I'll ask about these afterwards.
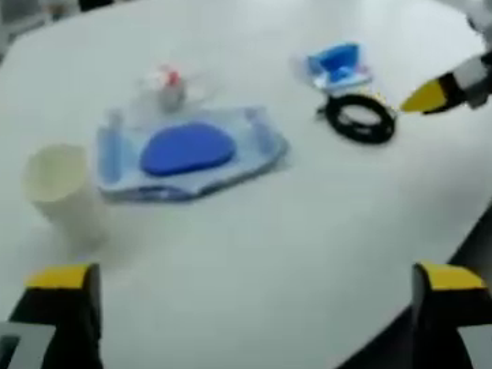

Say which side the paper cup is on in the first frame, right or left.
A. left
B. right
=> A.
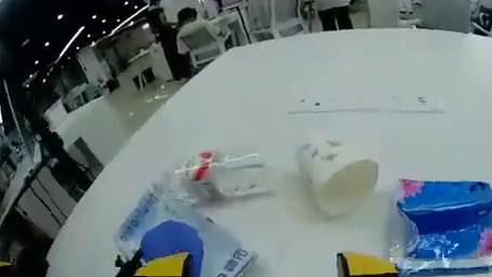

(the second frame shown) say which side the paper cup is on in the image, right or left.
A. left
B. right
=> B.
